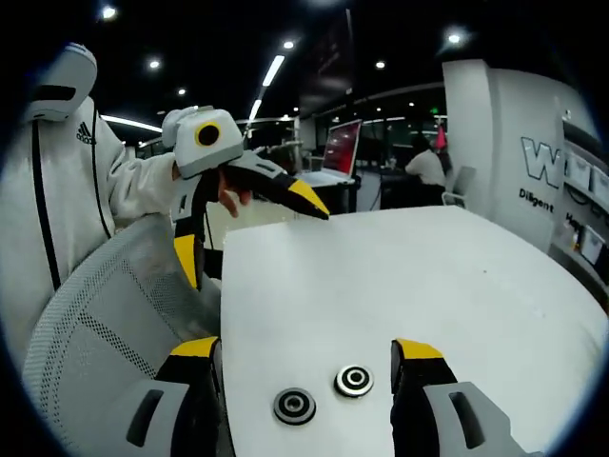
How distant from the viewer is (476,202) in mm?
1481

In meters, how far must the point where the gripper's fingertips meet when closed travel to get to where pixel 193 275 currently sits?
0.101

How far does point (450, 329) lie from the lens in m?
0.237

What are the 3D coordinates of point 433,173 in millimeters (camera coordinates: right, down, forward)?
(1314, -695, 1731)

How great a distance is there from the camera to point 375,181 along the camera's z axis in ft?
6.544

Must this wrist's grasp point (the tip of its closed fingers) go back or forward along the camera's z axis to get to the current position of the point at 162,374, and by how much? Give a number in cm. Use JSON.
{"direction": "back", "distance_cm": 5.1}

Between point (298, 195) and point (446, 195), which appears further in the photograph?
point (446, 195)

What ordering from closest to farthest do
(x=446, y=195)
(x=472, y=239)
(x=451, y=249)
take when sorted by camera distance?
(x=451, y=249), (x=472, y=239), (x=446, y=195)

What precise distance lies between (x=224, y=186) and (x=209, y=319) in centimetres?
23.9

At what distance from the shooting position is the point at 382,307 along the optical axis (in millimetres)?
302

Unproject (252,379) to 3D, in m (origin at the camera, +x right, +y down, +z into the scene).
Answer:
(-0.066, 0.167, 0.193)

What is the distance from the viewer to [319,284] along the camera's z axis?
36.5 cm

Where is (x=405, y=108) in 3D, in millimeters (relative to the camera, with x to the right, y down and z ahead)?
(1822, -2458, 2828)

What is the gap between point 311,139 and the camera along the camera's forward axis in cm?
450.5

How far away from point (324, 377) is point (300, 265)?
25.4 centimetres

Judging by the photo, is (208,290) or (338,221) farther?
(338,221)

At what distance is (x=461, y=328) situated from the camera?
0.762 feet

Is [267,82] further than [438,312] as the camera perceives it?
Yes

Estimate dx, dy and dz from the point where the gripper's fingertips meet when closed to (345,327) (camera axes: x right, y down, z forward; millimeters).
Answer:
(51, 66, 146)

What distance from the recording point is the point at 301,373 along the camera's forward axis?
0.204 metres

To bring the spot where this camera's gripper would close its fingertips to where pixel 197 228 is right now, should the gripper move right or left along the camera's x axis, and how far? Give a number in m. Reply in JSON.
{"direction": "left", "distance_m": 0.108}

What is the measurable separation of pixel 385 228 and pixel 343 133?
17.52 inches

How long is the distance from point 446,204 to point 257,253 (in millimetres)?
1971

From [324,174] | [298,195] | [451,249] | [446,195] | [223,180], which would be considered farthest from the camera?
[446,195]

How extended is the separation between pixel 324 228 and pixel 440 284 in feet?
1.209

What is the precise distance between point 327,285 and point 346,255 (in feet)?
0.385

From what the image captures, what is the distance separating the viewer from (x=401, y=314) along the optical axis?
284mm
